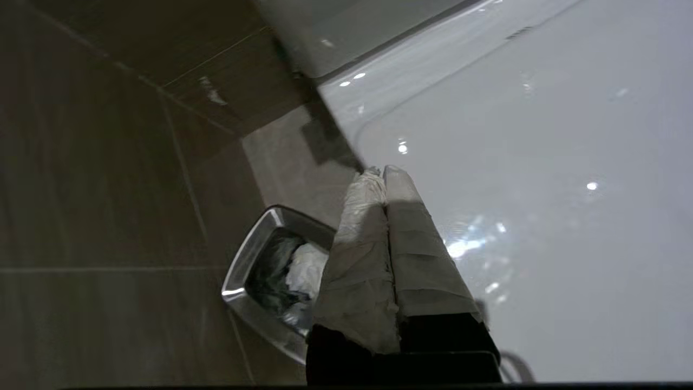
Q1. Can you tell how far the spot at (63, 356) is from the camera, in mm? Tell me briefly.
A1. The camera sees the spot at (63, 356) at a depth of 296 millimetres.

Q2. Can you tell how far the spot at (581, 359) is from the camera, in mm? Tell me briefly.
A2. The camera sees the spot at (581, 359) at a depth of 272 millimetres.

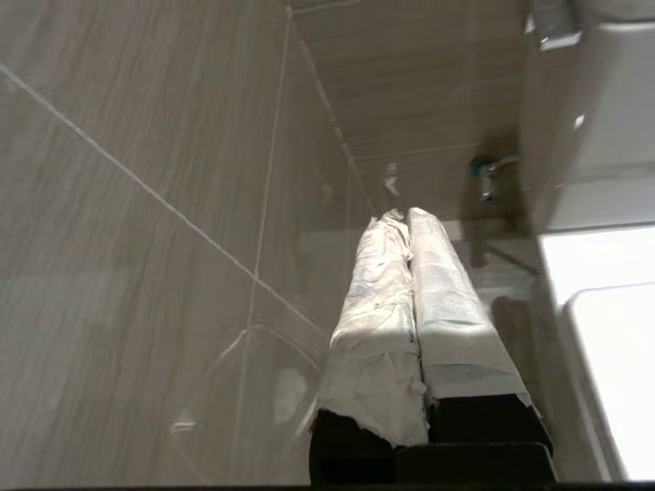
Q3. Can you tell how far the spot at (151, 192) is from the camera, in mm? Tell me briefly.
A3. The camera sees the spot at (151, 192) at a depth of 279 millimetres.

Q4. Can you tell how far the spot at (181, 329) is from the camera, in mm? Tell me briefly.
A4. The camera sees the spot at (181, 329) at a depth of 295 millimetres.

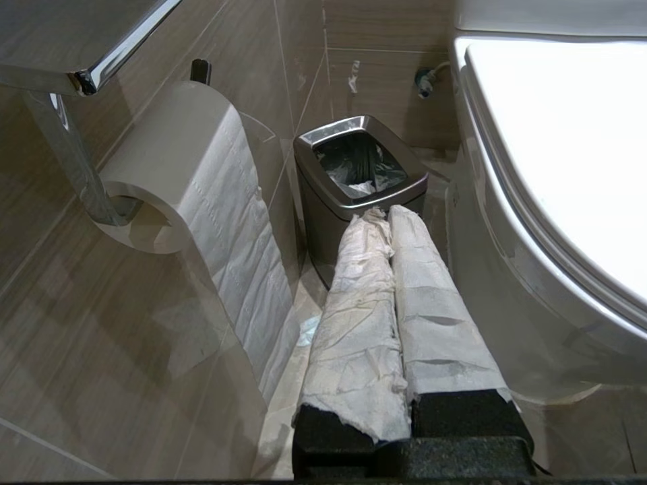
Q5. Can you tell how far the spot at (540, 194) is from the camera, in mm? Tell me briefly.
A5. The camera sees the spot at (540, 194) at a depth of 439 millimetres.

Q6. Can you tell how far the spot at (185, 407) is from the camera, in mm? Tell me briefly.
A6. The camera sees the spot at (185, 407) at a depth of 472 millimetres.

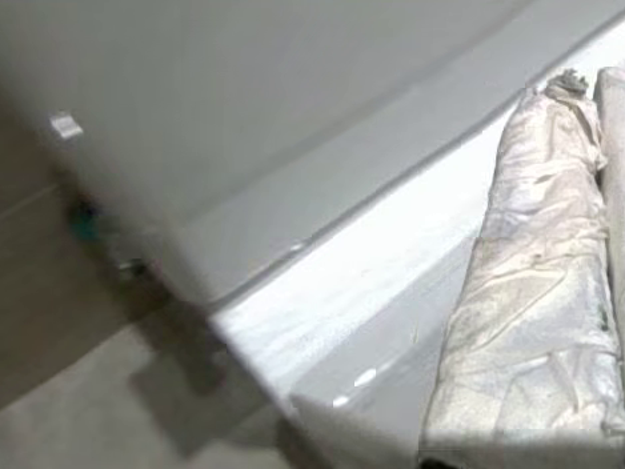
Q7. Can you tell how far the spot at (197, 224) is from the camera, in mm? Tell me briefly.
A7. The camera sees the spot at (197, 224) at a depth of 447 millimetres.

Q8. Can you tell how far the spot at (236, 203) is from the camera, in mm? Tell me briefly.
A8. The camera sees the spot at (236, 203) at a depth of 454 millimetres.

